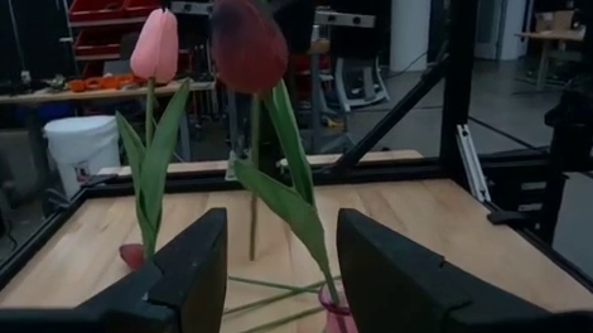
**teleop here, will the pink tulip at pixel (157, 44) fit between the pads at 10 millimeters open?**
no

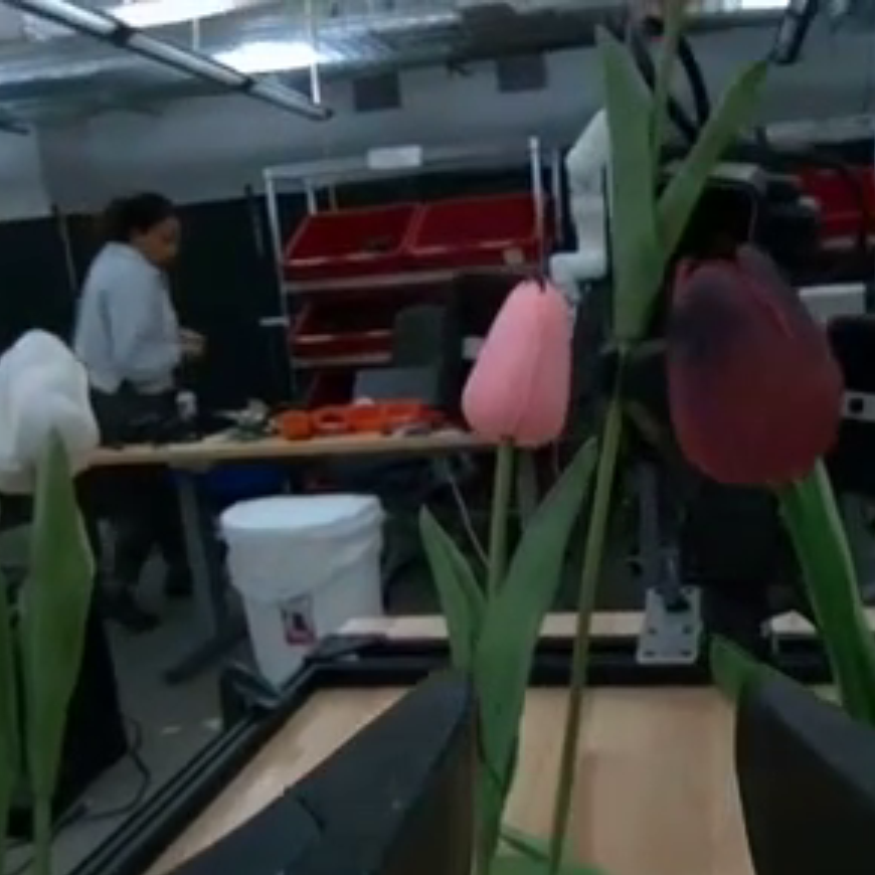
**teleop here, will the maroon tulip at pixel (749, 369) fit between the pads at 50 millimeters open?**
yes

